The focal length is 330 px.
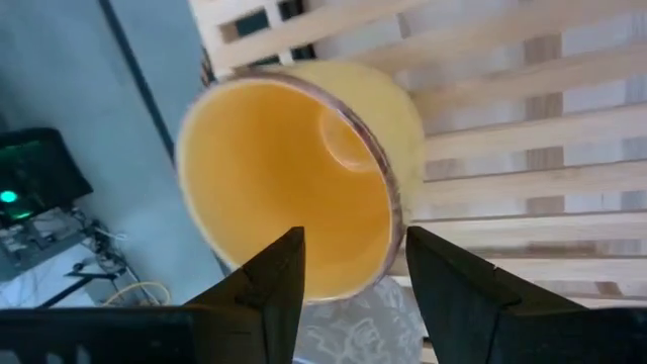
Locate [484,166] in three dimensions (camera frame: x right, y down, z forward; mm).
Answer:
(82, -10, 169)

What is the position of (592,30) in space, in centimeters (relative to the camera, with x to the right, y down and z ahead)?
(10.7, -6.2, 13.0)

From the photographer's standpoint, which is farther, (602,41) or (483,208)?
(483,208)

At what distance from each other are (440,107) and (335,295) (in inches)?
4.33

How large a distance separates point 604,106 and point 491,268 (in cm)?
11.6

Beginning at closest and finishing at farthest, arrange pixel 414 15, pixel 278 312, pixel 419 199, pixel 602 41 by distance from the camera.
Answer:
pixel 278 312 → pixel 602 41 → pixel 414 15 → pixel 419 199

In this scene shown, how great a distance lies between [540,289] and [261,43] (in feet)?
0.632

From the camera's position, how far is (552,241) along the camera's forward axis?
0.546 ft

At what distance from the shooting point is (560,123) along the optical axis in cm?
14.7

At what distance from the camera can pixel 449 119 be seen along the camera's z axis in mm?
168

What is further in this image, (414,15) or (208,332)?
(414,15)

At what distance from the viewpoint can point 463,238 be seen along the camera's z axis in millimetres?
188

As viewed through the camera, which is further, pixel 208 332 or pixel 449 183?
pixel 449 183

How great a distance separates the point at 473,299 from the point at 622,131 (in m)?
0.128

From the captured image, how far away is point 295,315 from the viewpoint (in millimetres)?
86

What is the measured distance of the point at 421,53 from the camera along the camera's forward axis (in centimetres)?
16.1

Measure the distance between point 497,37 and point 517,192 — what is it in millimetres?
75

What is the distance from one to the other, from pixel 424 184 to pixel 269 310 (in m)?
0.142

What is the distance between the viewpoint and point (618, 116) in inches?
5.35

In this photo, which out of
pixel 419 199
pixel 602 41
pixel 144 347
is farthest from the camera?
pixel 419 199

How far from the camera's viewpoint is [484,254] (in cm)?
18.6

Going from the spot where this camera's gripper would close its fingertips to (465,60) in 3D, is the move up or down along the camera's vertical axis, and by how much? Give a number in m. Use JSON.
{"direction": "up", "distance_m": 0.078}

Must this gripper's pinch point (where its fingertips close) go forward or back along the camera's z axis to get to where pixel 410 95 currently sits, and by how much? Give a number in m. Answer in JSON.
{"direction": "forward", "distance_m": 0.061}

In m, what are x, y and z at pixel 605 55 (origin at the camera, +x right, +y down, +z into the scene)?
(0.113, -0.053, 0.131)

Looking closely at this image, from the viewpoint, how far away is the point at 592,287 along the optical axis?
16.7cm

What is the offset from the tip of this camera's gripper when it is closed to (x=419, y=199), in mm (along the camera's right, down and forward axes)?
(44, -11, 82)

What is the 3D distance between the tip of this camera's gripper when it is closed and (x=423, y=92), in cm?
9.7
